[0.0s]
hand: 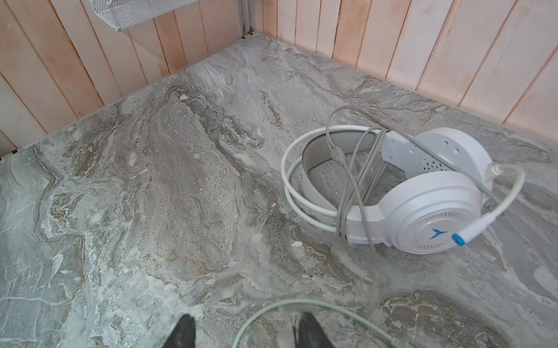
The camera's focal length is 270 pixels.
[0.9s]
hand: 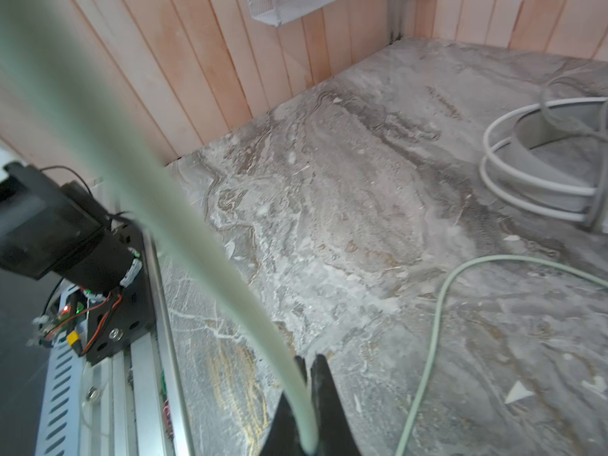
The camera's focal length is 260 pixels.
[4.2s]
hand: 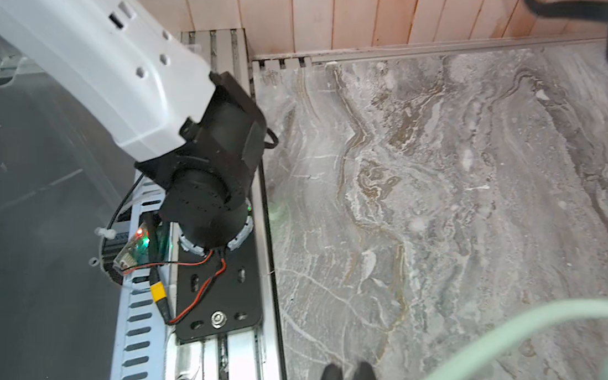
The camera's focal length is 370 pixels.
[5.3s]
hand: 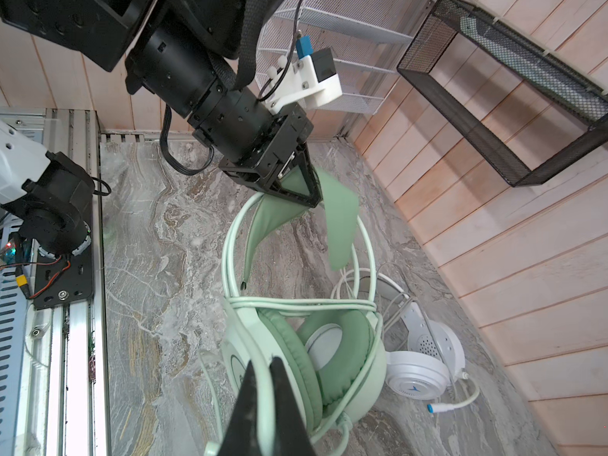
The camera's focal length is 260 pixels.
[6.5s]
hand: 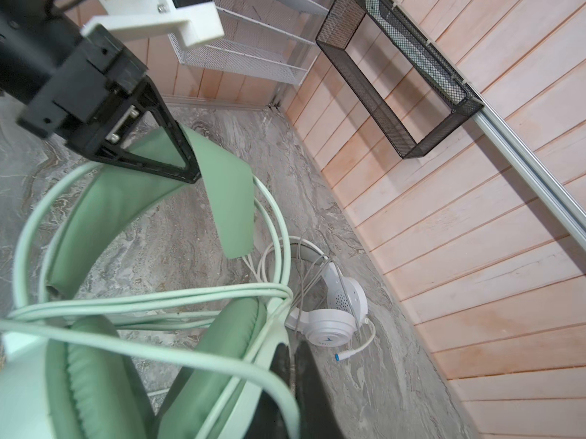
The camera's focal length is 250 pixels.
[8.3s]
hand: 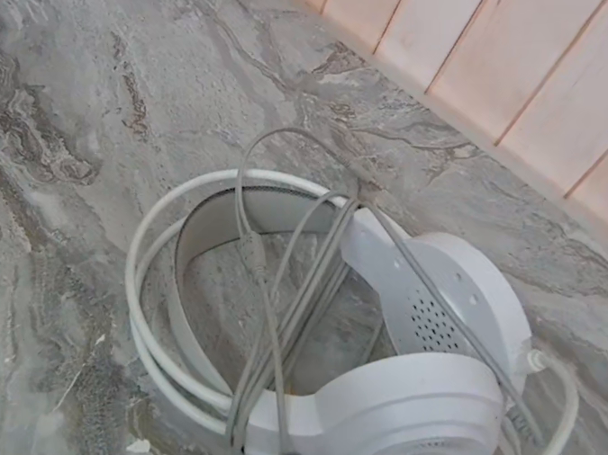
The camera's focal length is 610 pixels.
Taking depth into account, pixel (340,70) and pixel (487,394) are 13.0 inches apart.
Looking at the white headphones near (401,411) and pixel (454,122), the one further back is pixel (454,122).
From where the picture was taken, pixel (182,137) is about 18.2 inches away.
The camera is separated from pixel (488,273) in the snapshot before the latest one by 21.0 inches.
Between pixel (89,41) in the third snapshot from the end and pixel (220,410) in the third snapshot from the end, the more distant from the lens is pixel (220,410) in the third snapshot from the end.
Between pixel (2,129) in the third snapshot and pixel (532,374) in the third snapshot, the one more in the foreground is pixel (532,374) in the third snapshot.
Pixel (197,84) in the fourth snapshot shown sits 7.3 inches from the camera.
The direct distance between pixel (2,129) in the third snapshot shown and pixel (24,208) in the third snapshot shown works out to 4.6 inches.
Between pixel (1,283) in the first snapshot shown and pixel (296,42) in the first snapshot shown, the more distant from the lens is pixel (296,42) in the first snapshot shown.
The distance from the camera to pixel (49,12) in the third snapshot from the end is 5.1 inches.
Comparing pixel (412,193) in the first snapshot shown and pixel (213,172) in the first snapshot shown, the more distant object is pixel (213,172) in the first snapshot shown.
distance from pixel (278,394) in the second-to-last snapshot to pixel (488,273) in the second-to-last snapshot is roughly 25.0 inches
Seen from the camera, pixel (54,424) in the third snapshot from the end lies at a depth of 10.5 inches.
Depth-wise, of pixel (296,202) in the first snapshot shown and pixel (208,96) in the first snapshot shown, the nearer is pixel (296,202) in the first snapshot shown.
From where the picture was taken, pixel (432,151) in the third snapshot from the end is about 28.3 inches away.
